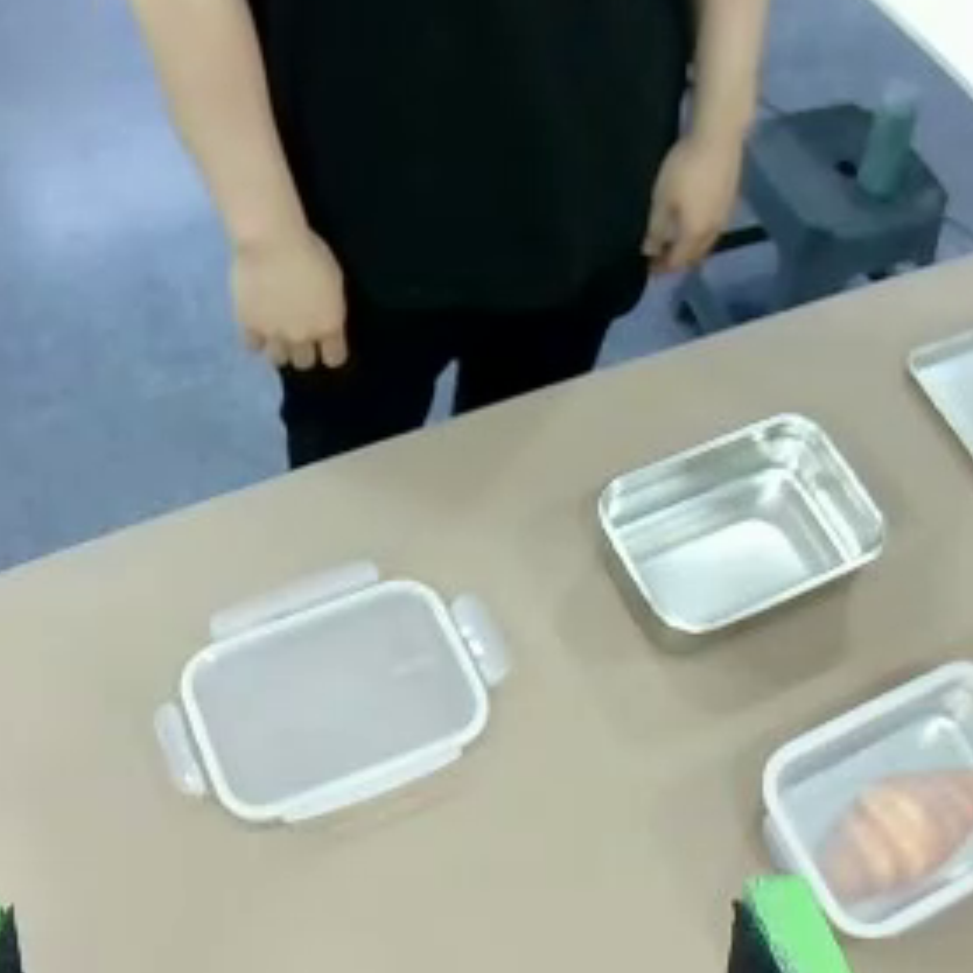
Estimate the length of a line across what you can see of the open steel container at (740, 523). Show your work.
True span: about 18.4 cm
Edges: (625, 573), (857, 473)
Span in pixels = sqrt((857 - 625)^2 + (573 - 473)^2) = 253 px
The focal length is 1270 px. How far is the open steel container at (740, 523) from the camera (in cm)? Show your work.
Distance from the camera = focal length * true span / span in pixels = 1270 * 18.4 / 253 = 92.4 cm
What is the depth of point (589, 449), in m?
0.931
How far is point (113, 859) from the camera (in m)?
0.787
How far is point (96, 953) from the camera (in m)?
0.756
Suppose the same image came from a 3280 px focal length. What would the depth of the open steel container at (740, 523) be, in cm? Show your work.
Distance from the camera = focal length * true span / span in pixels = 3280 * 18.4 / 253 = 238.5 cm
